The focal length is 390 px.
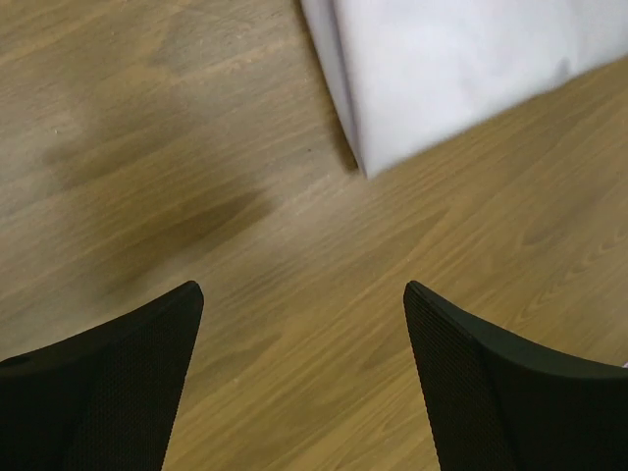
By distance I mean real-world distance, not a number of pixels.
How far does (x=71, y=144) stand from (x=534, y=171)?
0.944 ft

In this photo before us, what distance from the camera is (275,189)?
0.196 meters

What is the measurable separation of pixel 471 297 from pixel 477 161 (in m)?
0.103

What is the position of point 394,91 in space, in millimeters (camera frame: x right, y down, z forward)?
(38, -71, 184)

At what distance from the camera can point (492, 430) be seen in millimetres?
76

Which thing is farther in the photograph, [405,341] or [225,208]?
[405,341]

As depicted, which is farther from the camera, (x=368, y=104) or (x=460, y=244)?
(x=460, y=244)

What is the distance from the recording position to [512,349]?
80 millimetres

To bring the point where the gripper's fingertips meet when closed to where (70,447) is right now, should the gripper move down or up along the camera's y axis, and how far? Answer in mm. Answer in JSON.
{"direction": "down", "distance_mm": 21}

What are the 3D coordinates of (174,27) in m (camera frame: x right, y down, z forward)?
(-0.058, -0.087, 0.156)

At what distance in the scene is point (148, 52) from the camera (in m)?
0.154

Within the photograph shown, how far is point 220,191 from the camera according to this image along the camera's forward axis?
184mm

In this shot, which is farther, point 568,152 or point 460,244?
point 568,152

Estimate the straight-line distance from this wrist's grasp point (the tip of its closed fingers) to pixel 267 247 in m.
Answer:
0.060

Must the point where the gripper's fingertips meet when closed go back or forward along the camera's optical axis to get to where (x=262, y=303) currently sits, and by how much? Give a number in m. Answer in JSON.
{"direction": "forward", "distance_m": 0.063}

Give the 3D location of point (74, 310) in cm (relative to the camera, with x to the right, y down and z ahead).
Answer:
(-10.9, 3.2, 17.1)

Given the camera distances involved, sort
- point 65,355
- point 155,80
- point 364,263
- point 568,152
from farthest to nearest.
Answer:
point 568,152
point 364,263
point 155,80
point 65,355

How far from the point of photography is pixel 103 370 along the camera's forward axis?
0.271ft

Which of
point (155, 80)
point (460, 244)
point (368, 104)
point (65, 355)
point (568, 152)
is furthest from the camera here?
point (568, 152)

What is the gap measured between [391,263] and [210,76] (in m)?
0.149

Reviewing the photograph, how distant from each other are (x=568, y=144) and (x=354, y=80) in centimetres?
20.5

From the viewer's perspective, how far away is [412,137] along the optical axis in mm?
196

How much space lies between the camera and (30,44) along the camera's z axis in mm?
138

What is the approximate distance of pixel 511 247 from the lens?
29.3 centimetres

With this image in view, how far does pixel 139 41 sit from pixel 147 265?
96 mm

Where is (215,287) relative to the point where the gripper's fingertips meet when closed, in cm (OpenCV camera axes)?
(-4.6, 0.6, 4.8)

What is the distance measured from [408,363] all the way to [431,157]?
0.485 ft
